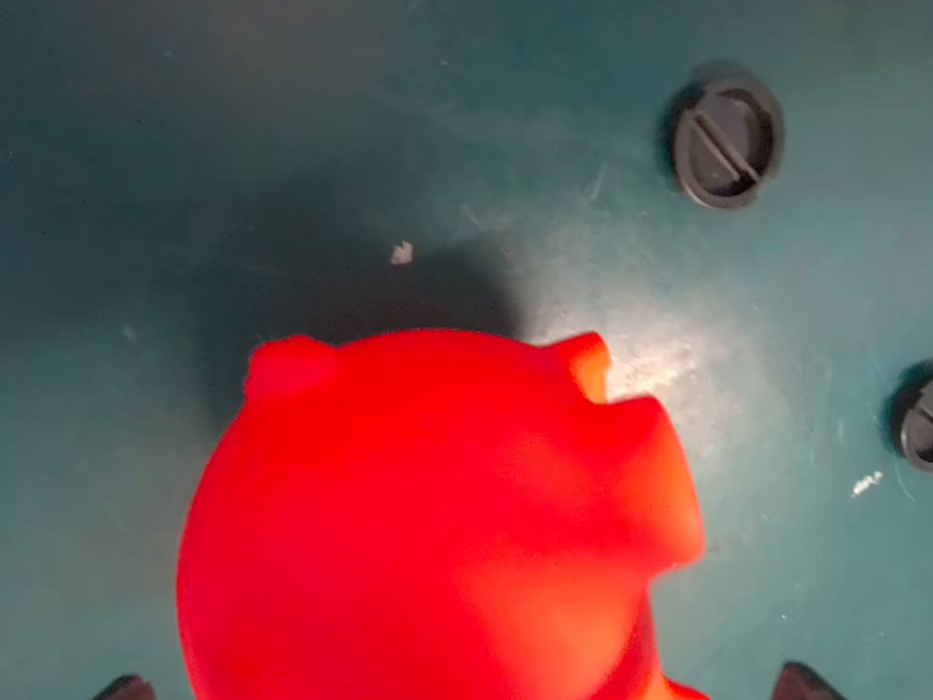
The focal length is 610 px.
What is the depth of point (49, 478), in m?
0.167
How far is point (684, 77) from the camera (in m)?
0.178
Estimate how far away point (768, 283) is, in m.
0.200
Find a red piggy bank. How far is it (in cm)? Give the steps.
Location: (438, 523)
Edges: (178, 583), (649, 583)
Span in pixels = 649 - 178 = 471 px
Actual span: about 8.3 cm
Distance from the camera = focal length * actual span / span in pixels = 610 * 8.3 / 471 = 10.7 cm
